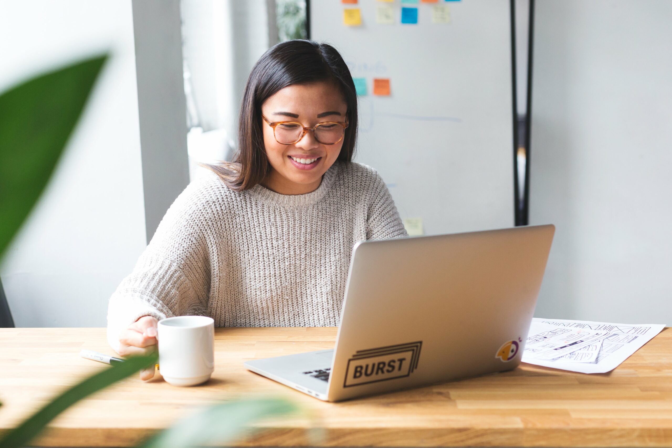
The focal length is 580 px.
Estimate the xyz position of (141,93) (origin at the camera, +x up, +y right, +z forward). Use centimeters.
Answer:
(42, -63, 188)

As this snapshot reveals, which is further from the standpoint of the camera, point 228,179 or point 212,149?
point 212,149

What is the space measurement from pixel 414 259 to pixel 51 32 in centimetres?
163

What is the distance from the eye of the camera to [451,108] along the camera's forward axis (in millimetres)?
2451

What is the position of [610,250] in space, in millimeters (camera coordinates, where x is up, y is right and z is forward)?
(-117, 1215, 2561)

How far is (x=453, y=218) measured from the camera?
2.51m

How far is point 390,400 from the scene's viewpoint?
30.0 inches

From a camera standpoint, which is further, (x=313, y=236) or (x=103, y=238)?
(x=103, y=238)

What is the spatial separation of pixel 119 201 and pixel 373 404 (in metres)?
1.42

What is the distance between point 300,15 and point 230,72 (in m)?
0.41

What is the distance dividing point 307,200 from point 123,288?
0.52 meters

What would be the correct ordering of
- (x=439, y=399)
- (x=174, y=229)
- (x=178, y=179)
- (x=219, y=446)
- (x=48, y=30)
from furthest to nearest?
(x=178, y=179)
(x=48, y=30)
(x=174, y=229)
(x=439, y=399)
(x=219, y=446)

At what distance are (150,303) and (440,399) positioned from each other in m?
0.60

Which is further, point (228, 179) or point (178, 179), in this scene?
point (178, 179)

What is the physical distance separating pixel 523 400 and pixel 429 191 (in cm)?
177

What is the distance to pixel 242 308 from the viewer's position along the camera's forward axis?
4.68ft

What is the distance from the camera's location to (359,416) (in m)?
0.71

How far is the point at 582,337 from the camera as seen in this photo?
109 cm

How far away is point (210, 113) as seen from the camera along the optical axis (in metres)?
2.77

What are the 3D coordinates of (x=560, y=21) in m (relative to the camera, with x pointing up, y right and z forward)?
(0.86, 0.96, 2.48)

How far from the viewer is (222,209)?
1.38 meters

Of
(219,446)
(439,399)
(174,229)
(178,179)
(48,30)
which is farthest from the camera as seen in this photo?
(178,179)

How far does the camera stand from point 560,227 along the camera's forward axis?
8.48 ft
